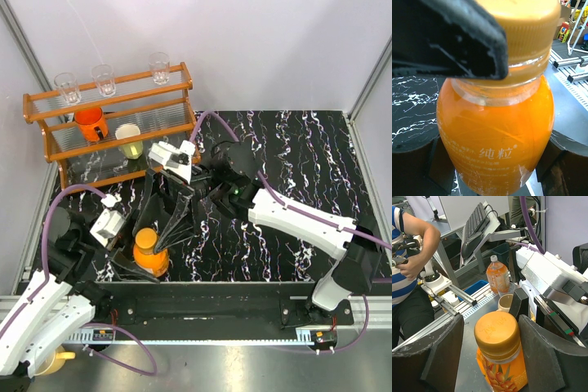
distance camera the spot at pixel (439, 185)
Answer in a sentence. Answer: It's about 8.8 cm away.
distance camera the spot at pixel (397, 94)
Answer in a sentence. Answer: It's about 60.0 cm away.
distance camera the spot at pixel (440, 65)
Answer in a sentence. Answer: It's about 4.1 cm away.
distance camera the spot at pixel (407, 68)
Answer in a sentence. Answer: It's about 4.5 cm away.
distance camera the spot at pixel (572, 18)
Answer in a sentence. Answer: It's about 259.5 cm away.
